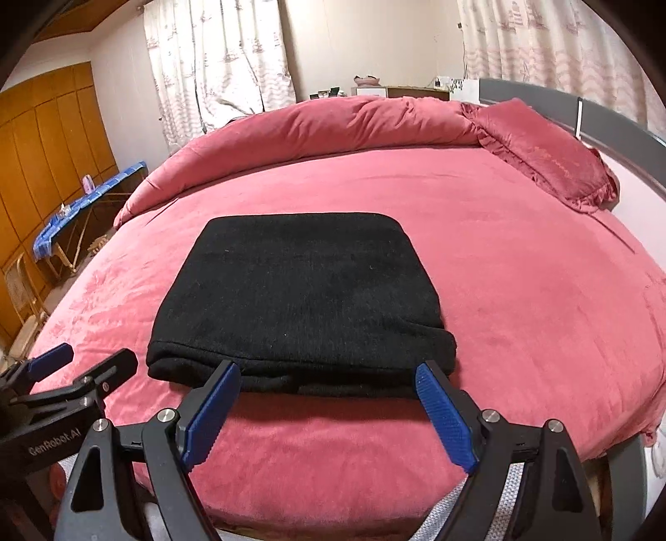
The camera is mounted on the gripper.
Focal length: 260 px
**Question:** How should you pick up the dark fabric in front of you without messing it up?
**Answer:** Grip both sides and lift evenly, keeping it folded.

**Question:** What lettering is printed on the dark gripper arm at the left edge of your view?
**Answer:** "agibot"

**Question:** Which is the more faraway one, the folded black pants @ 298,300 or the bed @ 520,291?
**Answer:** the bed

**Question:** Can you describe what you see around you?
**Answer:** I'm in a bedroom, looking over a bed with pink bedding and a matching ruffled pillow. A folded black piece of fabric lies on the bed in front of my blue-padded grippers. Behind it are pale patterned curtains, a wood-panelled section on the left, and a table with a blue cover.

